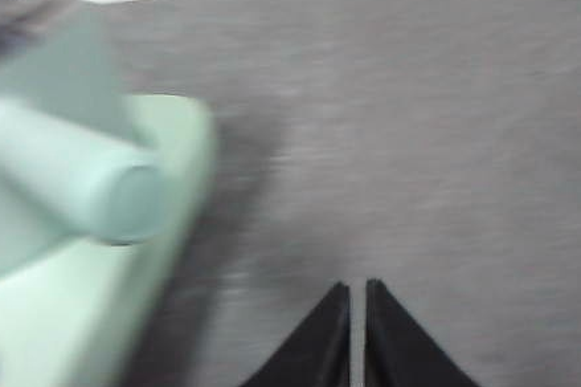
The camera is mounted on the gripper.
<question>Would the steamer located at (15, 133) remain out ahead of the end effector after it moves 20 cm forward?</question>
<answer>No</answer>
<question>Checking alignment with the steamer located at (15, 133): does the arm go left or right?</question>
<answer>Left</answer>
